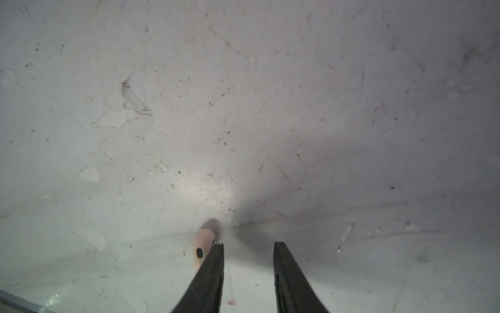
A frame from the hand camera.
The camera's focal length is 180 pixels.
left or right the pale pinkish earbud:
left
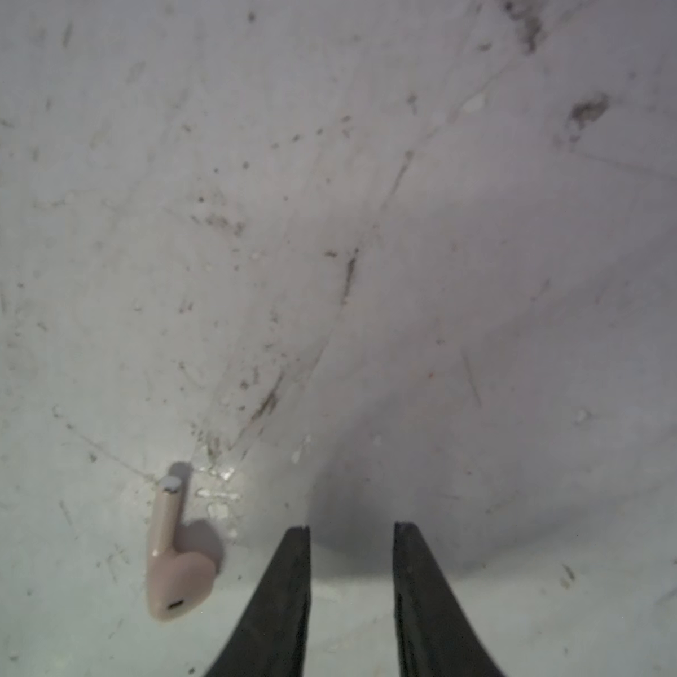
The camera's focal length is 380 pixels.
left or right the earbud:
left
